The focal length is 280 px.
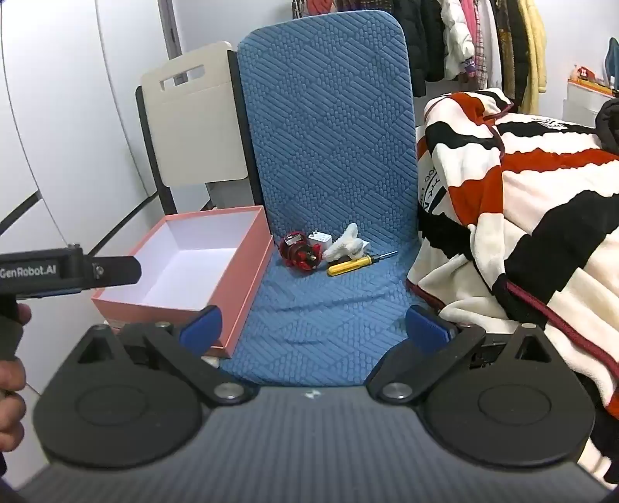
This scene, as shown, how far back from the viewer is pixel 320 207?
651 millimetres

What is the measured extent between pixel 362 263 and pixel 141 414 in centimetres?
57.3

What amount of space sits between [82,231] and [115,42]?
60.6 cm

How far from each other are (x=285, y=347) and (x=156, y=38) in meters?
1.119

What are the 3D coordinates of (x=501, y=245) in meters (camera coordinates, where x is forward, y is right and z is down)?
(0.294, 0.226, 0.009)

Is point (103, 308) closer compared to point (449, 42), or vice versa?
point (103, 308)

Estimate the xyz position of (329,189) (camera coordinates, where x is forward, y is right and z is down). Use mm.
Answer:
(629, 33, -107)

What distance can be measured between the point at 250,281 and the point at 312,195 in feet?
0.765

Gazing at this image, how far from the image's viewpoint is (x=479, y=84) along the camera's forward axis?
1188 mm

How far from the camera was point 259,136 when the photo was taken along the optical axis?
1.943 feet

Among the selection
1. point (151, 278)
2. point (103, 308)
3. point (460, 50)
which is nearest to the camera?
point (103, 308)

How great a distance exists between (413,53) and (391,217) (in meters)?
1.003

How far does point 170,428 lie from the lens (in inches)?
1.60

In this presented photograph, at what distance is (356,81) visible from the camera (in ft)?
1.663

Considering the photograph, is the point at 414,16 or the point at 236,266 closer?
the point at 236,266

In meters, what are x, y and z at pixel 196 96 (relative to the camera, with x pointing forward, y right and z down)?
(0.583, -0.279, -0.334)

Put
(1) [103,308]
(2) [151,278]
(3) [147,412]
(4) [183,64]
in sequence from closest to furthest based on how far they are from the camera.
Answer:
(3) [147,412] → (1) [103,308] → (4) [183,64] → (2) [151,278]

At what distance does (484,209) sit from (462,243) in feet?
0.208

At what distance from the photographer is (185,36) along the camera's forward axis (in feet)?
4.956

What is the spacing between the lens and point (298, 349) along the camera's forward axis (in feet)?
1.479

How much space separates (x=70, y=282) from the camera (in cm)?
10.4

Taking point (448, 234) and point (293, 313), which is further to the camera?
point (293, 313)

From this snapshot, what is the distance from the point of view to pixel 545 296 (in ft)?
0.703
